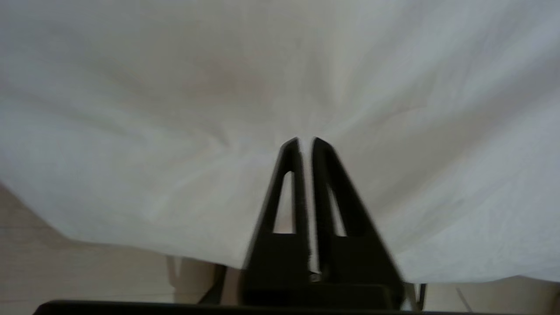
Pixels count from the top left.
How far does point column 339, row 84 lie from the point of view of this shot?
13.6cm
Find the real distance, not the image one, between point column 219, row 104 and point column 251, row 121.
1.8cm
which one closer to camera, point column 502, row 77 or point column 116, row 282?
point column 502, row 77
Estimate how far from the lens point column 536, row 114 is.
19.4cm
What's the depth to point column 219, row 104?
13.8cm
